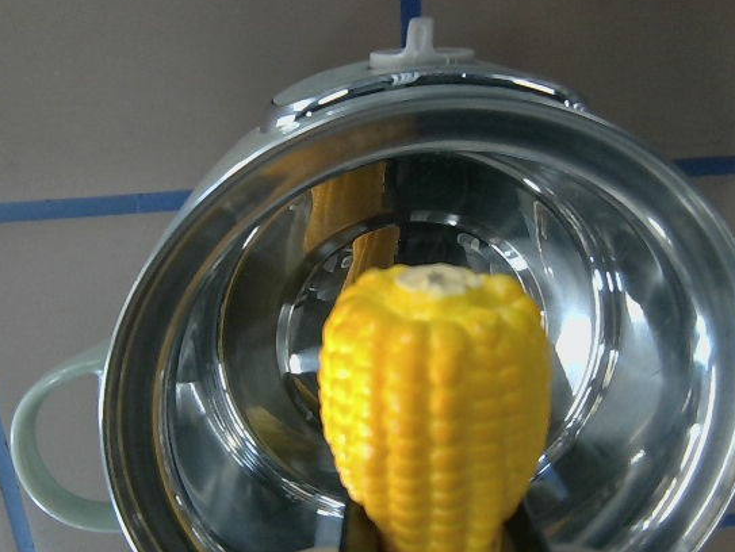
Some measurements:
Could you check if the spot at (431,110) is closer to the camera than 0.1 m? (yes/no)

No.

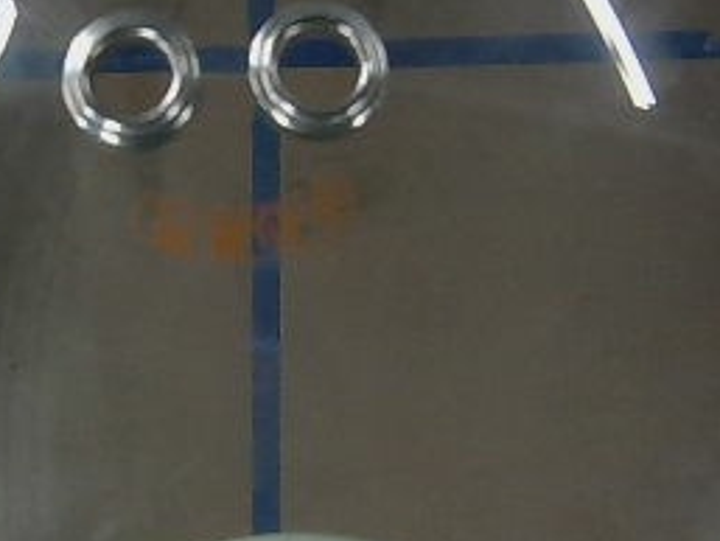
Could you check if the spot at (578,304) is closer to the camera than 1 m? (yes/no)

Yes.

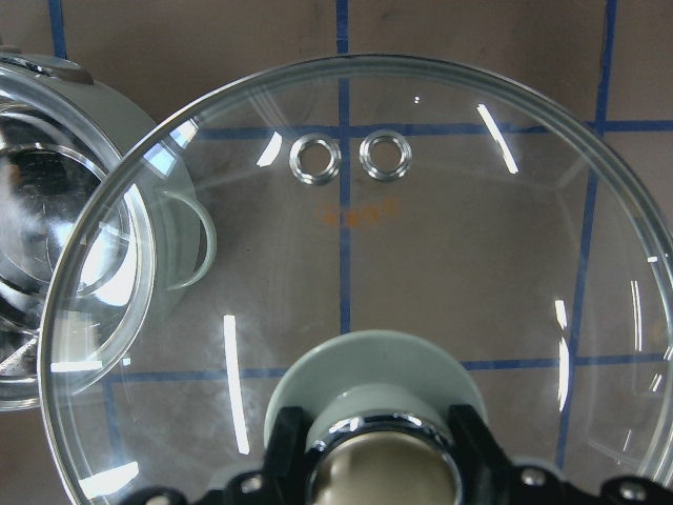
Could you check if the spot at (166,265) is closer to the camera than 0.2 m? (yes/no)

No.

